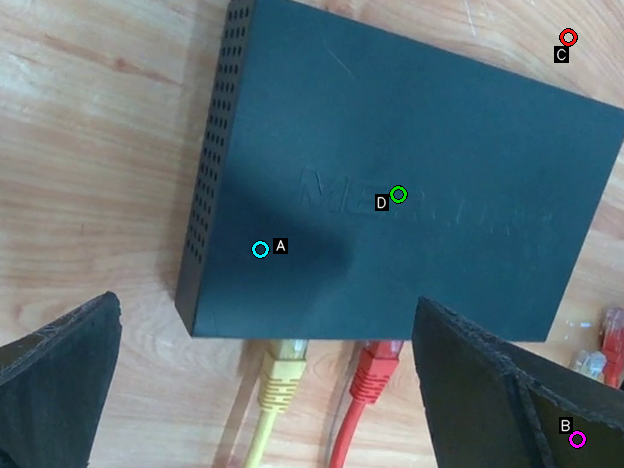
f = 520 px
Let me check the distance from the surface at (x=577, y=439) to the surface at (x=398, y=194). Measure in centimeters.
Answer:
about 11 cm
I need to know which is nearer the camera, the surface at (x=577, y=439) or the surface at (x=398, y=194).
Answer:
the surface at (x=577, y=439)
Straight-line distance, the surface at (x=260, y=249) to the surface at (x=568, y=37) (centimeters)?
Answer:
about 16 cm
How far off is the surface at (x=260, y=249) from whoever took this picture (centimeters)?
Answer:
about 16 cm
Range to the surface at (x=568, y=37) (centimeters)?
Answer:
about 22 cm
